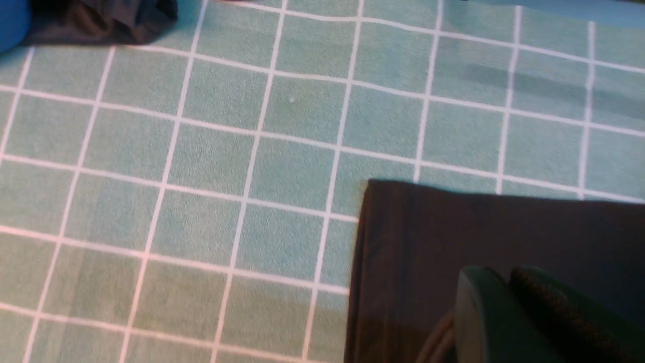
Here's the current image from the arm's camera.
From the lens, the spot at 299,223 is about 25 centimetres away.
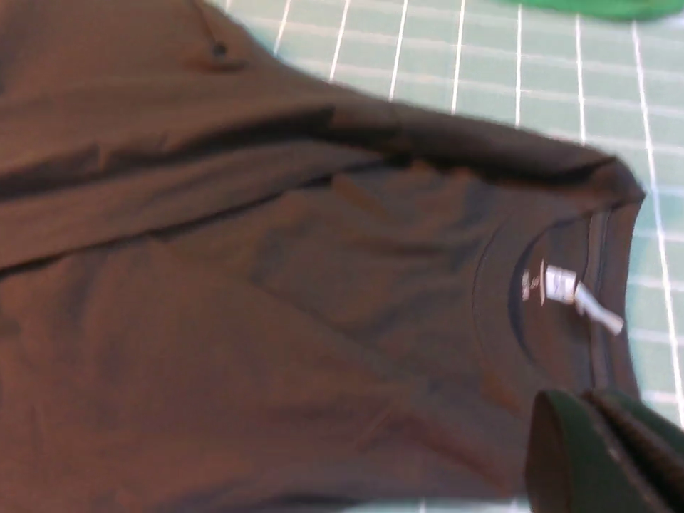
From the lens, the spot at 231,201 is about 44 centimetres away.
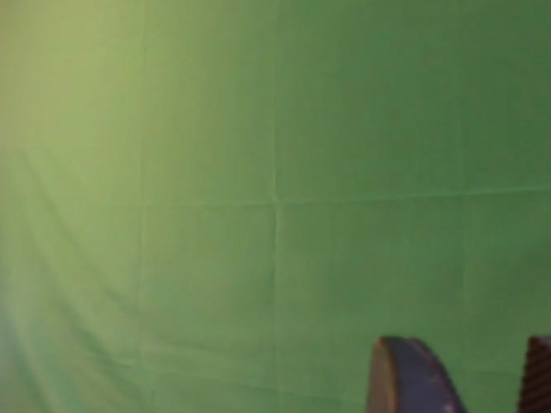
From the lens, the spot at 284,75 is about 77 centimetres away.
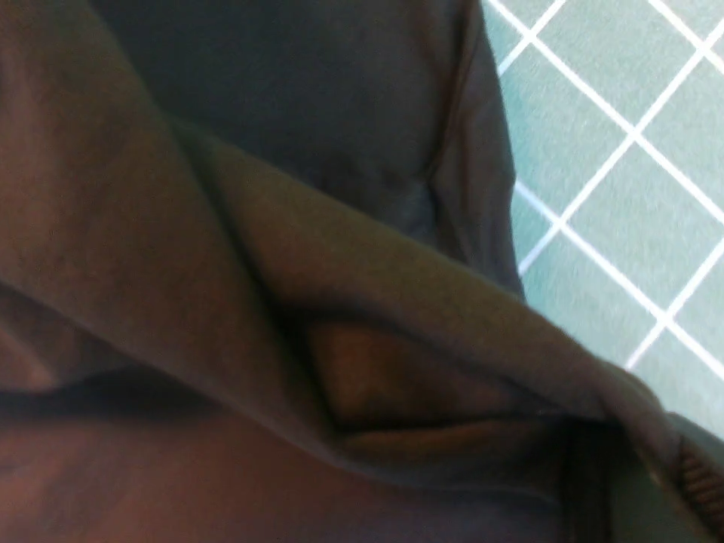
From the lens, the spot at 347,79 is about 22 centimetres away.
